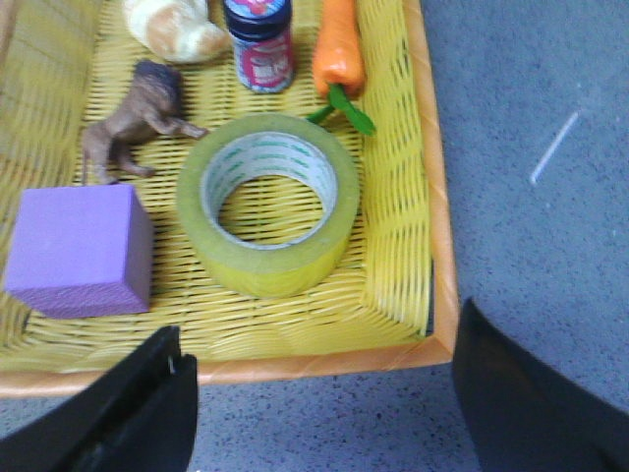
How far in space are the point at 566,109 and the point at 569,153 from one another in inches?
1.70

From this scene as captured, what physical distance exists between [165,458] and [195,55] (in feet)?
1.104

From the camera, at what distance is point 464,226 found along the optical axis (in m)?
0.344

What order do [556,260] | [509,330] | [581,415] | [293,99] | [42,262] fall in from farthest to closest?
[293,99] > [556,260] > [509,330] > [42,262] > [581,415]

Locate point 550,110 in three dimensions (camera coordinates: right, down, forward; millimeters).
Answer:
(191, -91, 390)

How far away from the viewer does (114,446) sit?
0.076 metres

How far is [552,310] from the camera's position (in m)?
0.318

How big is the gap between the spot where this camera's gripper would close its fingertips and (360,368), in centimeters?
13.5

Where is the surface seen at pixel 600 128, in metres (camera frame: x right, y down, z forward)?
(0.226, -0.075, 0.382)

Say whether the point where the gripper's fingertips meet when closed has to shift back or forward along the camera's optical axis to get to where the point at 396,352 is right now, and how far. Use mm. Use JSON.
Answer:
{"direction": "forward", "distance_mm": 133}

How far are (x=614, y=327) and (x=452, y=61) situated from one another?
240 millimetres

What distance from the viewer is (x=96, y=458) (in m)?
0.070

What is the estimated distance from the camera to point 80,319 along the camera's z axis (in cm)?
30.2

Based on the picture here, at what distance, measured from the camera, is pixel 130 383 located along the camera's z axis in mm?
86

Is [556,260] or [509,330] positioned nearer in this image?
[509,330]

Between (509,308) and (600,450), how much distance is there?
0.896 ft

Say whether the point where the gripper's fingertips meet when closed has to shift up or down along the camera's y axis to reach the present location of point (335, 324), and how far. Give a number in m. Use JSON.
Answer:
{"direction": "down", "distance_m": 0.028}

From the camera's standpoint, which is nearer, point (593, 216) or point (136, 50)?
point (593, 216)

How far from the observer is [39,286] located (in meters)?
0.253

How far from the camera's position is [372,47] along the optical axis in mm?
373

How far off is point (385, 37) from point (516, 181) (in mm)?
143

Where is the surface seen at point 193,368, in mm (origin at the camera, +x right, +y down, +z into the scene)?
(-28, 34, 115)

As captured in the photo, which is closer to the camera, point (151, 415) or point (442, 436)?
point (151, 415)

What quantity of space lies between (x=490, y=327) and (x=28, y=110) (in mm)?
356

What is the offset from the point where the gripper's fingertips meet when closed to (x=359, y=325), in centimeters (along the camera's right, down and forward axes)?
(2.5, 2.7, 16.6)

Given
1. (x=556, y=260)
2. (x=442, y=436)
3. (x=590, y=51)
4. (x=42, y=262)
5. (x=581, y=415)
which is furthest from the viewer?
(x=590, y=51)

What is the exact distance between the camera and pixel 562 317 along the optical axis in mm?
316
